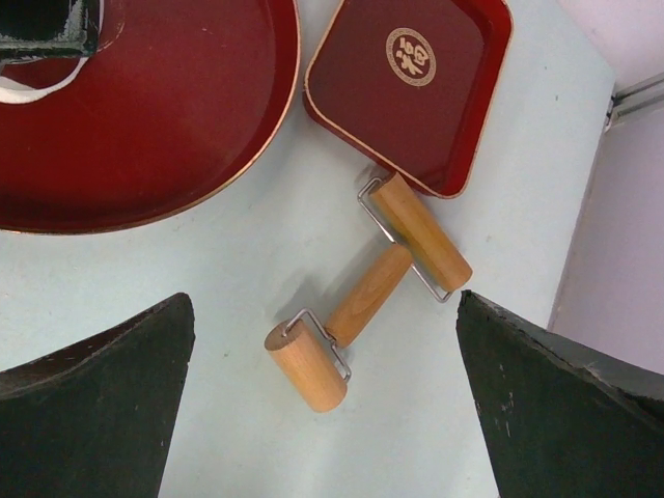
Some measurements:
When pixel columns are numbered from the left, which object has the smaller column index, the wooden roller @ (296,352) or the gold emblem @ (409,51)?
the wooden roller
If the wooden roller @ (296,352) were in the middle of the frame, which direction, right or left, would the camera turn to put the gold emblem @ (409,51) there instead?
right
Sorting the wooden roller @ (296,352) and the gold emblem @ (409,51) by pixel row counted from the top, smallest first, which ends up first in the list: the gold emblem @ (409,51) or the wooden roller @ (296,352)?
the gold emblem
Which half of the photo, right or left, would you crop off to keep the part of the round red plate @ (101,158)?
right
